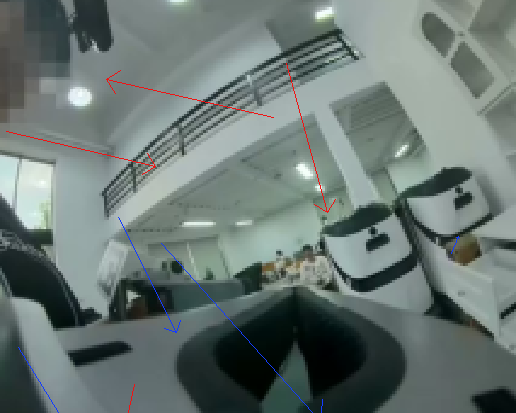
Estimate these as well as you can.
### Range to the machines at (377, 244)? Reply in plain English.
The depth at the machines at (377, 244) is 1.01 m.

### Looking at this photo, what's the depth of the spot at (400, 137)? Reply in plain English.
Along the camera's viewing axis, the spot at (400, 137) is 3.83 m out.

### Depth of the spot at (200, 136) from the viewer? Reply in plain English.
In this image, the depth of the spot at (200, 136) is roughly 3.03 m.

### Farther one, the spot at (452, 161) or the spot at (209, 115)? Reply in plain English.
Given the spot at (452, 161) and the spot at (209, 115), the farther one from the lens is the spot at (209, 115).

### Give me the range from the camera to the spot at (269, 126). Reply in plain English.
In camera coordinates, the spot at (269, 126) has a depth of 2.28 m.

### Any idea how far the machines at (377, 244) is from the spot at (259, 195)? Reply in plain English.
A straight line from the machines at (377, 244) to the spot at (259, 195) would be 4.22 m long.

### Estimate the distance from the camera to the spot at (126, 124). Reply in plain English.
The spot at (126, 124) has a depth from the camera of 4.04 m.

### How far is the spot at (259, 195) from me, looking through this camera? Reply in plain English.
The distance from the camera to the spot at (259, 195) is 5.13 m.

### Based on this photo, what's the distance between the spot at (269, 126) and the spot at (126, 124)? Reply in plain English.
Between the spot at (269, 126) and the spot at (126, 124), the distance is 3.92 m.

